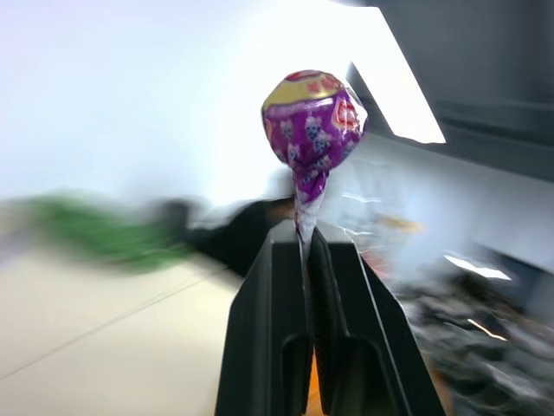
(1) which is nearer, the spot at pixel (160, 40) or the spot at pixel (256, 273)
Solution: the spot at pixel (256, 273)
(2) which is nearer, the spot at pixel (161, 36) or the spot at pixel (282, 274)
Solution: the spot at pixel (282, 274)
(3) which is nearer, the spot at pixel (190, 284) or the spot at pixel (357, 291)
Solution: the spot at pixel (357, 291)
